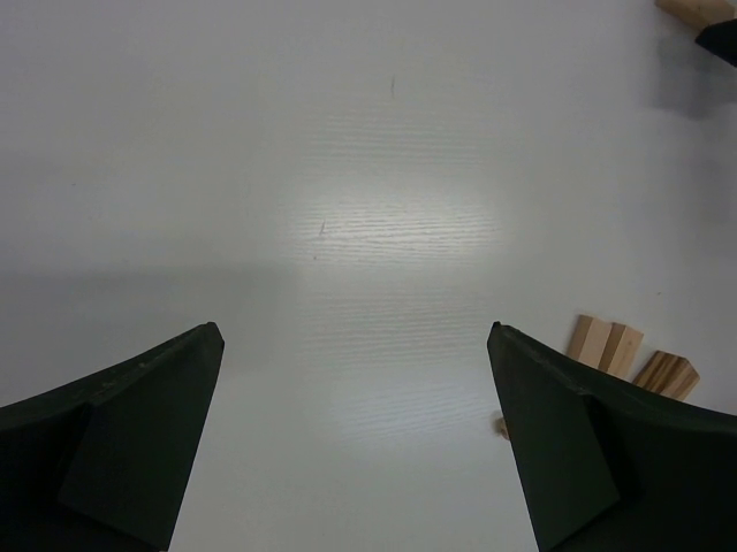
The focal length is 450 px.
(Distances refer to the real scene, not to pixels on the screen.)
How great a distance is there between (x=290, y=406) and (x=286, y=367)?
1.15 inches

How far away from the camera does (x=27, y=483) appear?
0.219ft

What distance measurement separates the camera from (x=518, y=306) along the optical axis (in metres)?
0.37

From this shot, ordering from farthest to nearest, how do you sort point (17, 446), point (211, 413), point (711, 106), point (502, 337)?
1. point (711, 106)
2. point (211, 413)
3. point (502, 337)
4. point (17, 446)

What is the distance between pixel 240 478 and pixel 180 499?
0.711ft

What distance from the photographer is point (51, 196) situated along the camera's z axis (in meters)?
0.26

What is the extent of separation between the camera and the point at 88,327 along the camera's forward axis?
274mm

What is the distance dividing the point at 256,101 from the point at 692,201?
0.40 metres

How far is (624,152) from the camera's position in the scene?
391mm

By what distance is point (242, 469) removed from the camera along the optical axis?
314mm

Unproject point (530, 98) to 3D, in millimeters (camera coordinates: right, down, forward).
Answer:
(124, -141, 355)

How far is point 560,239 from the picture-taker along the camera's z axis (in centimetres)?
37.9

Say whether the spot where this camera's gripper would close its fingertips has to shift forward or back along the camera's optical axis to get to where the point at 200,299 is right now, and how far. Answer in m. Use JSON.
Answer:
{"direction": "forward", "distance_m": 0.144}

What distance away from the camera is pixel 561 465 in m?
0.09

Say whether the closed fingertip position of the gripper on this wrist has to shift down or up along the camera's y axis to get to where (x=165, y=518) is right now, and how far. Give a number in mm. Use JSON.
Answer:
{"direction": "down", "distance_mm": 40}

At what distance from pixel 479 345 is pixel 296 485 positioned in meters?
0.18

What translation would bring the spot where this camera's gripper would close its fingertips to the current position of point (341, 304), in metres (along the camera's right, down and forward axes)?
(-0.016, 0.001, 0.175)

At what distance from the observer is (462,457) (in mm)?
372

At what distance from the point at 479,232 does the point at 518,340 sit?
0.796 ft

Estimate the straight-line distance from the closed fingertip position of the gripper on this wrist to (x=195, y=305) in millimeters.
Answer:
180

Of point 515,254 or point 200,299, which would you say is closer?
point 200,299

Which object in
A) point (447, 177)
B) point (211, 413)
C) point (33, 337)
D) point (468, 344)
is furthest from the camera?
point (468, 344)

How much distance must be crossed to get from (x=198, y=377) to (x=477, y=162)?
278mm

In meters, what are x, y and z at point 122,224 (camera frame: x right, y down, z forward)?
(-0.153, -0.032, 0.274)

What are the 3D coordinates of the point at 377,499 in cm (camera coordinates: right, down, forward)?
(0.3, 17.5, 35.1)

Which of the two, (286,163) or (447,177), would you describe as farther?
(447,177)

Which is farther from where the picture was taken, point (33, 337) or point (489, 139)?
point (489, 139)
